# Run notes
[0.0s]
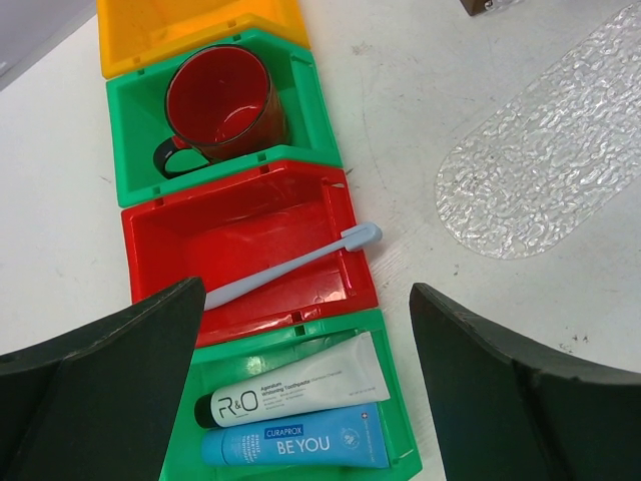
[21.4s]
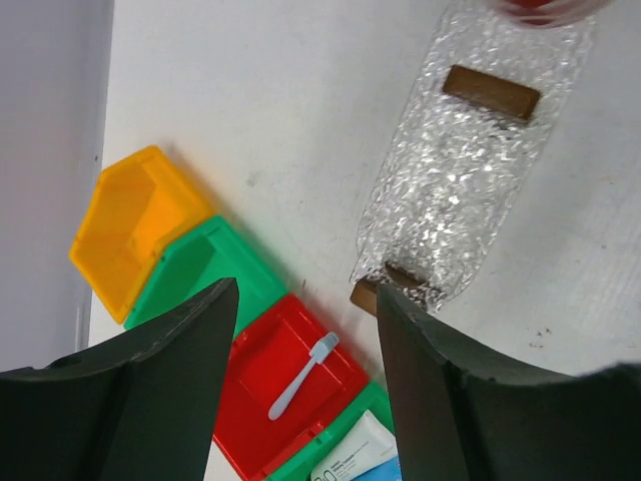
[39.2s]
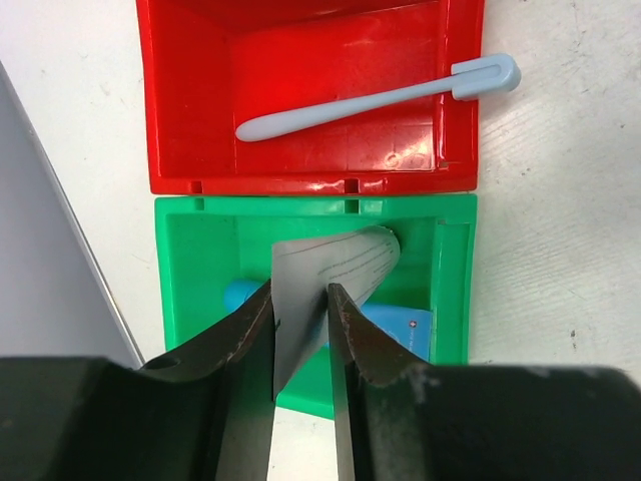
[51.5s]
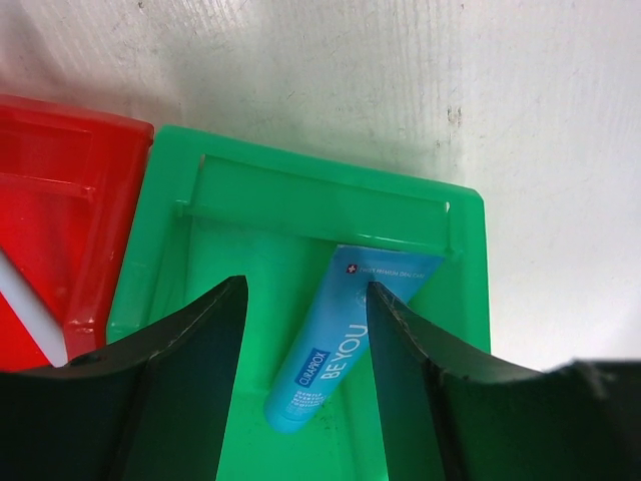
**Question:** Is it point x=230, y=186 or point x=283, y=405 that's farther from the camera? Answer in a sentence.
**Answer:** Point x=283, y=405, it's more distant.

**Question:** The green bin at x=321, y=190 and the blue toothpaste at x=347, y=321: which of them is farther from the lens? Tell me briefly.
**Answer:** Probably the blue toothpaste.

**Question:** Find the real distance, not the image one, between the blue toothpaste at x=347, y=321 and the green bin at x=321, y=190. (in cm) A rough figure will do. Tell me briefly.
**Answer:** Approximately 5 centimeters.

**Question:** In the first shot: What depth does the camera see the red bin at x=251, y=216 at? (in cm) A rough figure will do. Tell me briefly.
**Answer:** 37 centimeters or so.

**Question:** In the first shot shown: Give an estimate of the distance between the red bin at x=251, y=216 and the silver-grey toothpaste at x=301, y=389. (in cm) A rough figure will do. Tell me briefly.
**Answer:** Roughly 16 centimeters in a straight line.

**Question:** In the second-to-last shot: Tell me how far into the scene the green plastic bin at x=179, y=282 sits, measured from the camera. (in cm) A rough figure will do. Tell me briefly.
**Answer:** About 25 centimeters.

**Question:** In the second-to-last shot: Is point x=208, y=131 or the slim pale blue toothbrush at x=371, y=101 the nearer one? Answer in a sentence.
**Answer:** The slim pale blue toothbrush at x=371, y=101 is closest.

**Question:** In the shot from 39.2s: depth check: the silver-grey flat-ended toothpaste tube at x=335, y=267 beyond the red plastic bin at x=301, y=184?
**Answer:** no

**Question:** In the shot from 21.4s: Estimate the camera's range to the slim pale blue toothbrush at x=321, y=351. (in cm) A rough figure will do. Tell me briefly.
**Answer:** 37 centimeters or so.

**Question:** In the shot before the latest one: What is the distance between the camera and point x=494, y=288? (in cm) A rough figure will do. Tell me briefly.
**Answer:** Somewhere near 24 centimeters.

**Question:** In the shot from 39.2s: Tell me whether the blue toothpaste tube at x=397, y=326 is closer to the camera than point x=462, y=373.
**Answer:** no

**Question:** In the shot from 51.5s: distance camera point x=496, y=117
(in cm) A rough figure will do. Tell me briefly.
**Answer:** About 16 centimeters from the camera.

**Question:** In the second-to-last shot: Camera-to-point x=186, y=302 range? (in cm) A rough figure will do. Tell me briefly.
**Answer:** About 26 centimeters.

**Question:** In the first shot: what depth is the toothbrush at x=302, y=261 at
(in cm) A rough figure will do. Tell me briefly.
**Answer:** Depth: 32 centimeters.

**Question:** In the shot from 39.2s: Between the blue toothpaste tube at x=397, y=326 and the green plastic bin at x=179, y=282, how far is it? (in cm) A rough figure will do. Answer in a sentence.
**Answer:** That's roughly 14 centimeters.

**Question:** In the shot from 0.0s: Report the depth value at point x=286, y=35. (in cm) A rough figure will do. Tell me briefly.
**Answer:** Depth: 35 centimeters.

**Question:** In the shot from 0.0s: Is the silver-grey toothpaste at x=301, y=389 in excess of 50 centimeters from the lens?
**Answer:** no

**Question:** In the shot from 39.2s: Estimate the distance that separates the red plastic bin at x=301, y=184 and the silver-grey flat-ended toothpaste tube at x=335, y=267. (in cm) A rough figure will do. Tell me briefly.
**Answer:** Straight line: 6 centimeters.

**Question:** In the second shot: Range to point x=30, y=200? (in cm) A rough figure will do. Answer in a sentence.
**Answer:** Point x=30, y=200 sits about 54 centimeters away.

